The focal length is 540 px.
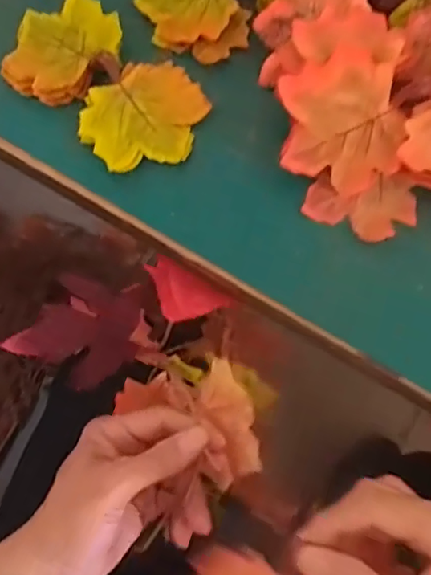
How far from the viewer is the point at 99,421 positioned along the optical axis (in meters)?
0.37

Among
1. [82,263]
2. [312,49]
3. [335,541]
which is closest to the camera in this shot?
[335,541]

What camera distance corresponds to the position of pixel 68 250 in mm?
1073

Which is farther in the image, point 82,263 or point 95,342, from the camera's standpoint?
point 82,263

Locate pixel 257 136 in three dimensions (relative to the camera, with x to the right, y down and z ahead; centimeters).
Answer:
(3.2, -11.6, 41.2)

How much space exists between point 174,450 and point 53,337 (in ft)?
0.39

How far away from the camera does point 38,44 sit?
1.359ft

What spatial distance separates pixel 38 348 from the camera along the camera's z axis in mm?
381

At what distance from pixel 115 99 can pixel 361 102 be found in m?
0.18

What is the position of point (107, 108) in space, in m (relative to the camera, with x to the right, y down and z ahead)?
(-0.084, -0.139, 0.407)

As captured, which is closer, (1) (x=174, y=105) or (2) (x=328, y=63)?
(2) (x=328, y=63)

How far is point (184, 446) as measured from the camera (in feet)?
1.12

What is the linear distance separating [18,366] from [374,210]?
69.1 centimetres

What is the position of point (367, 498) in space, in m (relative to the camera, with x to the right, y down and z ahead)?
(0.080, 0.111, 0.303)

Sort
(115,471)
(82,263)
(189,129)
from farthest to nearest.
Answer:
1. (82,263)
2. (189,129)
3. (115,471)

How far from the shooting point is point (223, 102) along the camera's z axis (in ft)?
1.39

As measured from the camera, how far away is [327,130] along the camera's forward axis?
372mm

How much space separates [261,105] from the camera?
1.382 ft

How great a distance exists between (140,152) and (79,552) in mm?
263

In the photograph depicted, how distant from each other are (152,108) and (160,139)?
0.086 ft

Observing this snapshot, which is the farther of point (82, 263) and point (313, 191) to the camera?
point (82, 263)

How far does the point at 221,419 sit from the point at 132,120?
0.23 m

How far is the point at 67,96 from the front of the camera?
41.1 centimetres
